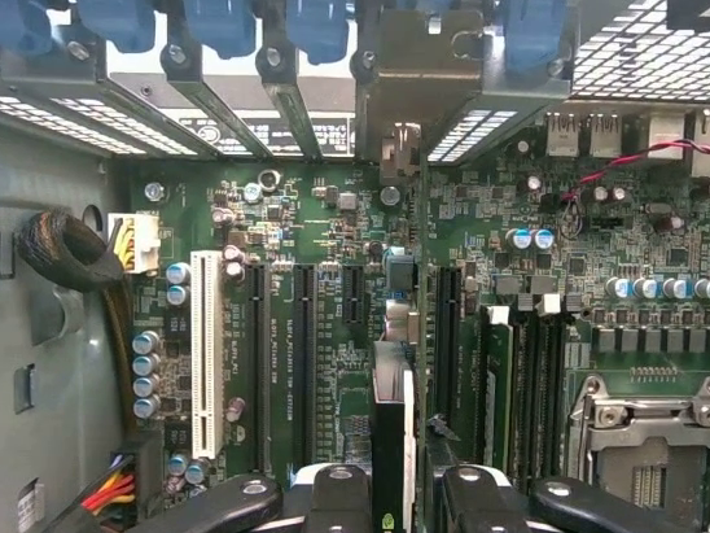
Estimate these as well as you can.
Q: Depth of the surface at [435, 326] from the viewer? Tell me briefly.
A: Somewhere near 8.7 in.
Q: The metal processor socket located at [645, 446] or the gpu located at [393, 438], which one's closer? Tell me briefly.
A: The gpu, I think.
Q: Compute the depth of the surface at [561, 359] in camera coordinates. Tell me briefly.
A: I'd say 8.7 in.
Q: Which has the lower depth value, the surface at [93, 257] or the green motherboard located at [321, 217]? Tell me briefly.
A: The surface at [93, 257] is nearer the lens.
Q: Need depth of the surface at [156, 423] from the camera. Tell me briefly.
A: About 8.7 in from the camera.
Q: The green motherboard located at [321, 217] from the gpu located at [393, 438], distance? Tell me briefly.
A: That's roughly 4.8 in.
Q: Depth reading at the surface at [170, 320]? Tell me briefly.
A: The depth is 8.6 in.
